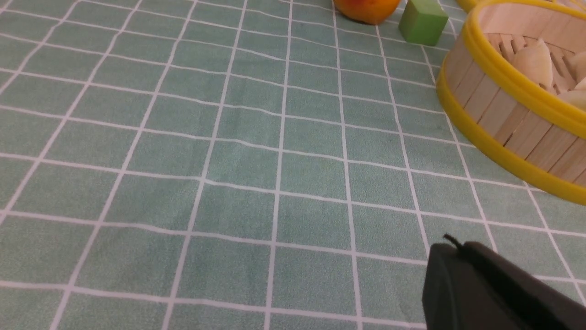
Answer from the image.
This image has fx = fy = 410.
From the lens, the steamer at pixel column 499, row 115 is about 12 in away.
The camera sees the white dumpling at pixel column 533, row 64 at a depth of 15 in.
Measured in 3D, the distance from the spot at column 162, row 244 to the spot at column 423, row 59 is 13 in.
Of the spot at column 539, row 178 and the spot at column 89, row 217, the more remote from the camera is the spot at column 539, row 178.
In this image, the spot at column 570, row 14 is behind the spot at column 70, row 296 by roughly 9 in.
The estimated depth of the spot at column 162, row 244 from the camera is 9 in.
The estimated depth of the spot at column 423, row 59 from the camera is 17 in.
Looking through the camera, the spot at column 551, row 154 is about 12 in away.
